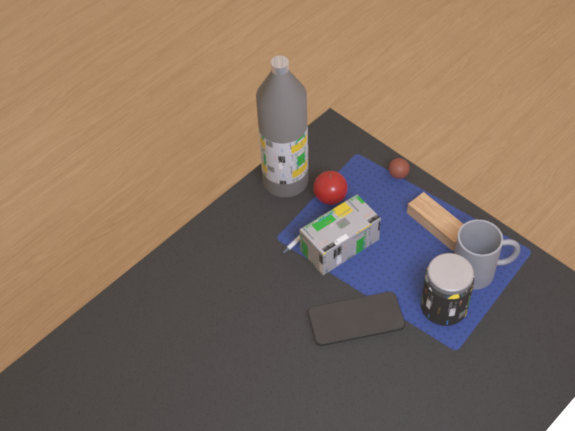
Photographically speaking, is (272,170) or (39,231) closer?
(272,170)

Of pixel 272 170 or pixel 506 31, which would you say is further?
pixel 506 31

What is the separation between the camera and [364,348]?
5.245 feet

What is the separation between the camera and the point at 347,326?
63.59 inches

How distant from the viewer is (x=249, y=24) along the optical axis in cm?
330.0

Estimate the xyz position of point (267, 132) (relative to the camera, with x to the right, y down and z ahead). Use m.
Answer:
(-0.036, -0.146, 1.663)

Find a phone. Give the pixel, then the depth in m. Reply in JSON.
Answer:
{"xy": [356, 318], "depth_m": 1.624}

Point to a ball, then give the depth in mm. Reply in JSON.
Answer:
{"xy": [399, 168], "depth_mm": 1784}

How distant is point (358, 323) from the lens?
1618 millimetres

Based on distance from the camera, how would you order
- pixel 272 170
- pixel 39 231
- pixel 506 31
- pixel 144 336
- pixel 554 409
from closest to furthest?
pixel 554 409, pixel 144 336, pixel 272 170, pixel 39 231, pixel 506 31

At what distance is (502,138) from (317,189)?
136.1 centimetres

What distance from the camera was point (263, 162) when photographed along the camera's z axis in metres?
1.750

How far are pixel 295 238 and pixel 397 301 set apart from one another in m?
0.228

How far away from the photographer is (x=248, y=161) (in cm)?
292.8

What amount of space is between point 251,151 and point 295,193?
1.174m

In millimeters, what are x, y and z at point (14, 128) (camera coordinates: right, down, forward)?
(-877, -278, 3038)

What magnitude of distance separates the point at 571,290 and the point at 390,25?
5.927 feet

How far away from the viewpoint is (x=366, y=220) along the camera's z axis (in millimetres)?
1673

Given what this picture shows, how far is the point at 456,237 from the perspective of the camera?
1695 mm
